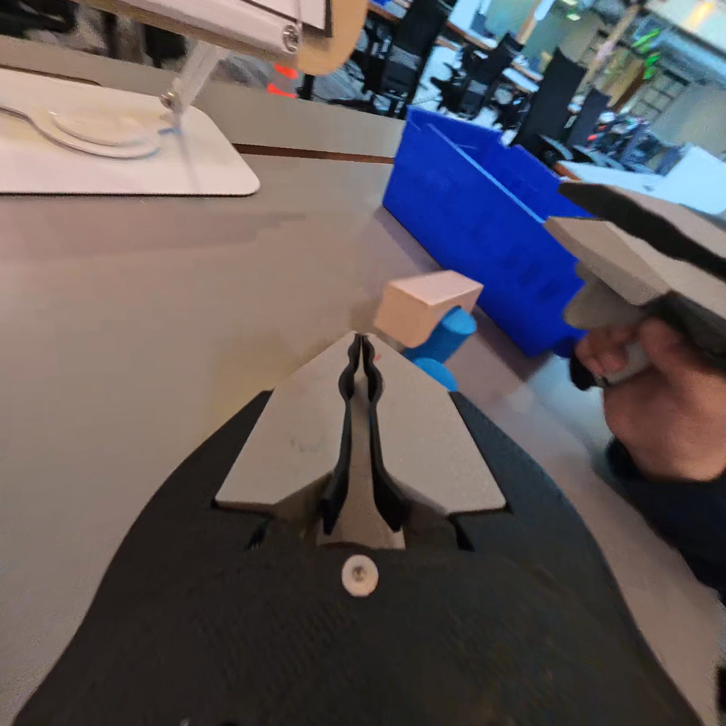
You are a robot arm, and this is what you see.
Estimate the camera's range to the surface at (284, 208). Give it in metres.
0.31 m
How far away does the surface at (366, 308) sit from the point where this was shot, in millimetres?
271 mm
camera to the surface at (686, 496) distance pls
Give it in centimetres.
21 cm
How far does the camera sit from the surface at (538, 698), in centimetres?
4 cm
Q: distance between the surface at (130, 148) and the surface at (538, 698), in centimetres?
38 cm
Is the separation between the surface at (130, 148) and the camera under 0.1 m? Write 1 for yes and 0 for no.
0
